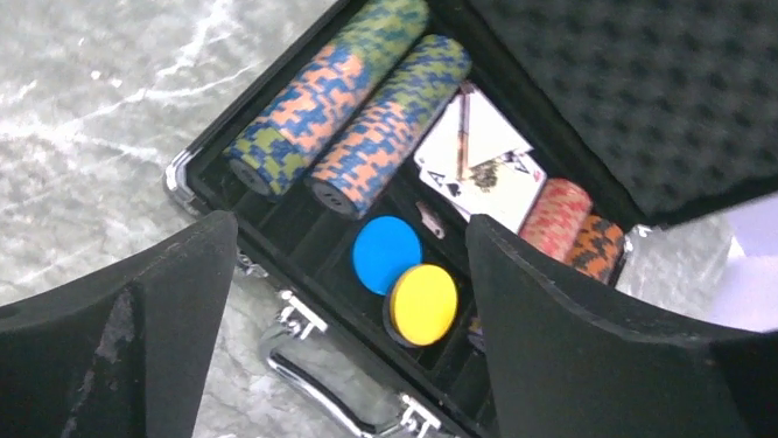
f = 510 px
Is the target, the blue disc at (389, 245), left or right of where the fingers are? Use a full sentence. Relative to the gripper, the blue disc at (389, 245) is on the right.
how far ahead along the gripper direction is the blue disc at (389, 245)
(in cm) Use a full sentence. The gripper's remaining advance to be level with the blue disc at (389, 245) is 8.6 centimeters.
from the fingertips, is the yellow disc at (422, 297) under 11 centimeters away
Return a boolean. false
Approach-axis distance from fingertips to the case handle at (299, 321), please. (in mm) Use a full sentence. Moving straight along its axis, the tool tip reaches the level of the case handle at (299, 321) after 26 millimeters.
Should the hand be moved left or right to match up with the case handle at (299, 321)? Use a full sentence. From the hand's current position, the case handle at (299, 321) is to the left.
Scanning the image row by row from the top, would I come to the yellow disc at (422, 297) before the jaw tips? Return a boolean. False.
